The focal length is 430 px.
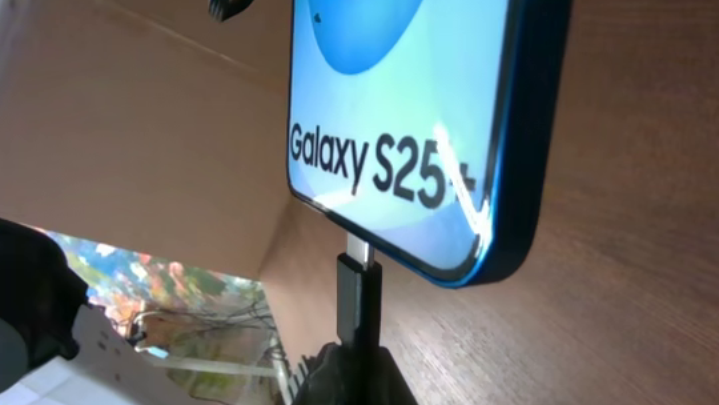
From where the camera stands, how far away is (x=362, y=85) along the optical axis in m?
0.073

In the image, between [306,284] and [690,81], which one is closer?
[690,81]

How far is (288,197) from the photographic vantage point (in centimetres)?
88.3

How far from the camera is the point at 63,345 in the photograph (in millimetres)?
248

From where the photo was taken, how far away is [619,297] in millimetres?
286

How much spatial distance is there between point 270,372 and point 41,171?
1.983m

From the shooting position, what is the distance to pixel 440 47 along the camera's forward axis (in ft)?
0.179

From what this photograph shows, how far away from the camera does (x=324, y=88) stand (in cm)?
8.7

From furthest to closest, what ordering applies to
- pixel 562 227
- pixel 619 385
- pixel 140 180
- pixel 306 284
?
pixel 140 180 > pixel 306 284 > pixel 562 227 > pixel 619 385

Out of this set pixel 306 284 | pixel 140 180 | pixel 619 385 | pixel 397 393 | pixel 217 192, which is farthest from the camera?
pixel 217 192

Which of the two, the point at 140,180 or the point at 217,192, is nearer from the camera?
the point at 140,180

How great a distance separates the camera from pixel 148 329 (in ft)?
6.843

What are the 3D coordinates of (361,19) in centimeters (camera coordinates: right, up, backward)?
(0.0, 3.1, -7.3)

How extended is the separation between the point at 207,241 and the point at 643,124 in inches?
29.77

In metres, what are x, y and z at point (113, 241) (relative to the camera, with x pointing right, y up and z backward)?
(-0.453, -0.073, -0.796)

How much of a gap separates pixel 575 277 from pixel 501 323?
75 millimetres

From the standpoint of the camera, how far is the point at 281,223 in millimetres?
878

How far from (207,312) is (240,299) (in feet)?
0.629

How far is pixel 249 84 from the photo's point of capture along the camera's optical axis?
0.786m

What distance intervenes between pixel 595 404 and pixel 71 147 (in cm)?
80.6

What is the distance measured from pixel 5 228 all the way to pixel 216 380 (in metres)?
2.375

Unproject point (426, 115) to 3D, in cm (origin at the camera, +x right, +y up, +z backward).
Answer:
(0.9, 1.1, -5.7)

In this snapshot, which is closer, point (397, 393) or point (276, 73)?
point (397, 393)
